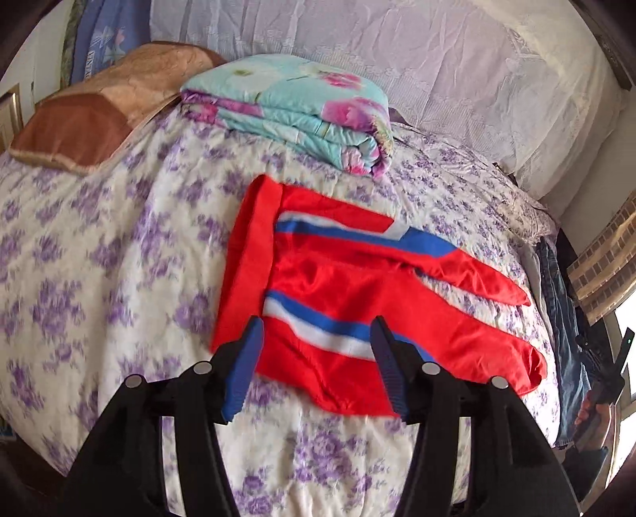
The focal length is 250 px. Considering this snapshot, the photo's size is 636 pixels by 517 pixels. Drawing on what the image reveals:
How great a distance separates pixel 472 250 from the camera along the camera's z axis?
1.567 ft

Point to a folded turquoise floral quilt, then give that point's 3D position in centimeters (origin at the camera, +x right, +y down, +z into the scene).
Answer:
(302, 111), at (-2.4, -26.6, 37.9)

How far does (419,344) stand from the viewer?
26.6cm

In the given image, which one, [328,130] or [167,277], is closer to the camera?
[167,277]

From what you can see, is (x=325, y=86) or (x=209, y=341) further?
(x=325, y=86)

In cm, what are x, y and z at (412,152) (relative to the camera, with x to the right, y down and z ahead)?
(29.1, -32.7, 64.7)

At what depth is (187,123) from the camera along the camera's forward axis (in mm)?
355

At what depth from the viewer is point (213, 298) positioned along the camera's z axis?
0.218 m

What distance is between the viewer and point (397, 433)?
187 mm

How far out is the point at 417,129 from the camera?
0.695m

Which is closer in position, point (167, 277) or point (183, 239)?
point (167, 277)

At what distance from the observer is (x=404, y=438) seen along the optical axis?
7.29 inches

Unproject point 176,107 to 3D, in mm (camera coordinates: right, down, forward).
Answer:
(-282, -312, 364)

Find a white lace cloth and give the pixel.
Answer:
(398, 52)

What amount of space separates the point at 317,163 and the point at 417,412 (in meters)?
0.427

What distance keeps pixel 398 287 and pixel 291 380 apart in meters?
0.182

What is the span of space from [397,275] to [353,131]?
27.1 centimetres

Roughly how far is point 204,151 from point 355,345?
1.160 ft

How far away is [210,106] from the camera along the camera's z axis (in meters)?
0.372

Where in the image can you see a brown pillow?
[99,115]
